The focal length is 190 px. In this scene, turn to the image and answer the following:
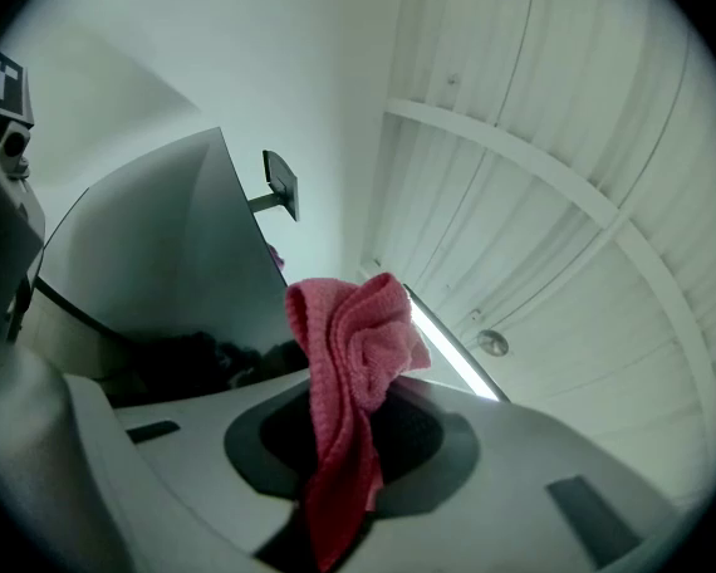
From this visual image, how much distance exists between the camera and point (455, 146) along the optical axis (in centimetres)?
91.5

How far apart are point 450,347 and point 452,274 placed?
554mm

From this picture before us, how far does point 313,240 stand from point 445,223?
104.9cm

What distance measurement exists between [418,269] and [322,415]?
1.737 metres

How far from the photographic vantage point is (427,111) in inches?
32.47

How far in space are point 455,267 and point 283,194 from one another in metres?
1.307

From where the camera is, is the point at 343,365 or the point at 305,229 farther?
the point at 305,229

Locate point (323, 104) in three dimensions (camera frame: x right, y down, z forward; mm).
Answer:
(-186, -1000, 781)

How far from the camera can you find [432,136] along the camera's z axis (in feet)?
3.258

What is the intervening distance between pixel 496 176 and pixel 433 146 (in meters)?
0.468

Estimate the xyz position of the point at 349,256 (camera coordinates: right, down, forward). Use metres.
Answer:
(-0.088, -0.319, 2.025)

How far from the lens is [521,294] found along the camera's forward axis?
964mm

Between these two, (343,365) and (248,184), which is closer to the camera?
(343,365)

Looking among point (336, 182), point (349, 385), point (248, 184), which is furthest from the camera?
point (336, 182)

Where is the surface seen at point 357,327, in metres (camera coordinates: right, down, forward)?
(0.000, 0.020, 0.090)

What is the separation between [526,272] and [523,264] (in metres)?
0.050

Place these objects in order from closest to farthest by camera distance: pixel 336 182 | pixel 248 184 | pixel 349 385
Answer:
pixel 349 385
pixel 248 184
pixel 336 182

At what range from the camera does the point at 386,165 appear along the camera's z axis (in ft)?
4.441

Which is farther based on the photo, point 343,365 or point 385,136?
point 385,136

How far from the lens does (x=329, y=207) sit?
4.540 ft

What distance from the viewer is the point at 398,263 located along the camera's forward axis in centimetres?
190.2

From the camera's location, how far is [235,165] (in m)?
0.783

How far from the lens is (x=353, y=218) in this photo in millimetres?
1619
